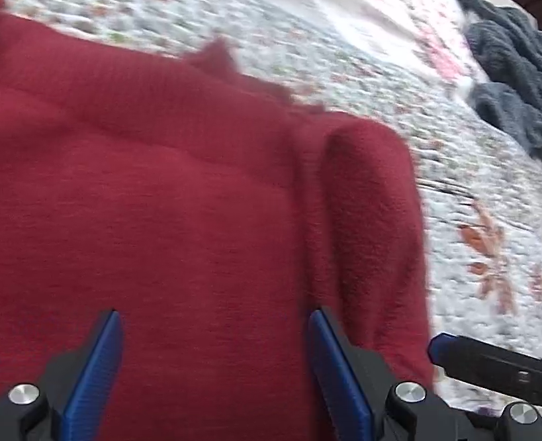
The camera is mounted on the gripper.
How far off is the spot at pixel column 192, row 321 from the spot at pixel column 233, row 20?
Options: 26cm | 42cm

26cm

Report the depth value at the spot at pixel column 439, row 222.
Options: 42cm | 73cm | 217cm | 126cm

42cm

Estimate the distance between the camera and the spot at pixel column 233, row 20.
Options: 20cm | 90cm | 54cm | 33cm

33cm

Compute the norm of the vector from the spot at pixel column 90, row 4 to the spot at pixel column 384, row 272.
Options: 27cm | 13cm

27cm

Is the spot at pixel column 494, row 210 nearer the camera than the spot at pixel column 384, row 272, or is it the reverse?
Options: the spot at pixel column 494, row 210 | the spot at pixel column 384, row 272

the spot at pixel column 384, row 272

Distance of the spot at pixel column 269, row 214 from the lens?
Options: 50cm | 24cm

24cm

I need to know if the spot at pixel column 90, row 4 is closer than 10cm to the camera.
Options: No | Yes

No

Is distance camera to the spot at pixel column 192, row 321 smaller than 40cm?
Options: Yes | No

Yes

